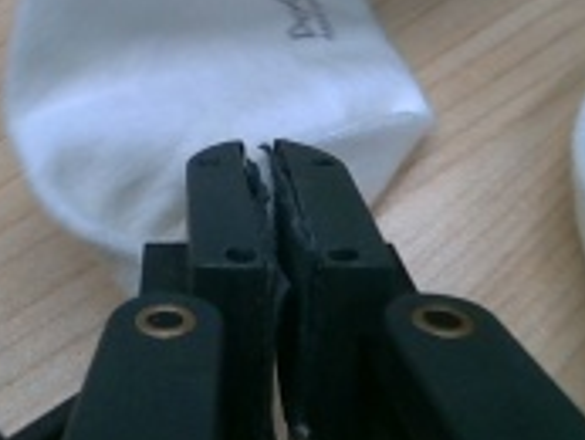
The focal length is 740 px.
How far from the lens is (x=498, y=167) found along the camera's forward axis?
0.471ft

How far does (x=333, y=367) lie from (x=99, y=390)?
1.04 inches

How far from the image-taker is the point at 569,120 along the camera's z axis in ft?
0.492

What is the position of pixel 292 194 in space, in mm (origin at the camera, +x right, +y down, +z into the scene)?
(0, -3, 89)

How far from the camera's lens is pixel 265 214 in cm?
9.0

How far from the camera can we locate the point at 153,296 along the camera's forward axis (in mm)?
73

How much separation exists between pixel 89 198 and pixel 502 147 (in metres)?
0.080

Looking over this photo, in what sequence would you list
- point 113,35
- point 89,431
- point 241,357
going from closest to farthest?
1. point 89,431
2. point 241,357
3. point 113,35

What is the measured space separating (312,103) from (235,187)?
38 mm

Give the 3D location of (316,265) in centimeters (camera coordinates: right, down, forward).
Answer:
(0.2, 0.5, 7.6)

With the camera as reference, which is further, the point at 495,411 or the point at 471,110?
the point at 471,110

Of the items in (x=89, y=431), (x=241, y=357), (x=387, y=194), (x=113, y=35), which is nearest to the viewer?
(x=89, y=431)

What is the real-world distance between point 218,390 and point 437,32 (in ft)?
0.377

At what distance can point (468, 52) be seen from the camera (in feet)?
0.510

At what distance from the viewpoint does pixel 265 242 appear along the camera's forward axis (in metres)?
0.082

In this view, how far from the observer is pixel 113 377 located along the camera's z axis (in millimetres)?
62

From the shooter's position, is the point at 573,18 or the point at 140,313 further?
the point at 573,18

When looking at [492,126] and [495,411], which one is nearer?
[495,411]

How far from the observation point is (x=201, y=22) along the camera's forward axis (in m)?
0.119

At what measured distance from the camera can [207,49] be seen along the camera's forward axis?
0.120 meters

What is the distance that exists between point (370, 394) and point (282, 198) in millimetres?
25

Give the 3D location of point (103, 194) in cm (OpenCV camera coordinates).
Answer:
(-2.9, -0.4, 10.8)

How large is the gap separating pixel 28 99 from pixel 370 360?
6.7cm
